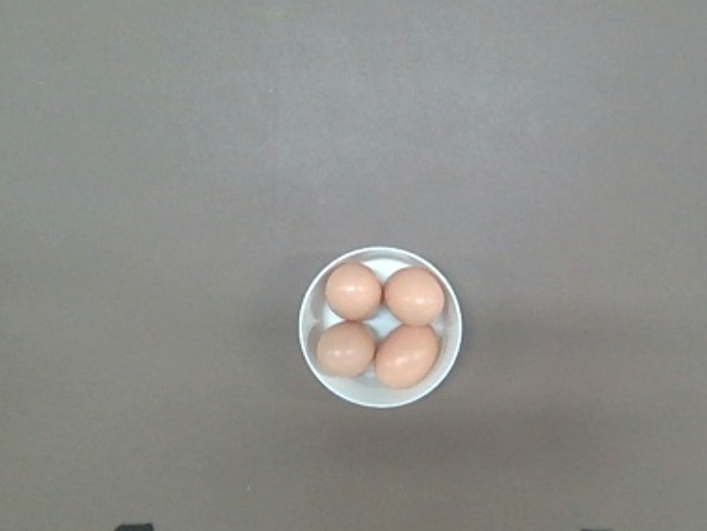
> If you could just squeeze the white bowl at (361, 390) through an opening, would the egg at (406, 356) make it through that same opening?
Yes
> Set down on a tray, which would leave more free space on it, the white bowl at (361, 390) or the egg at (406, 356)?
The egg
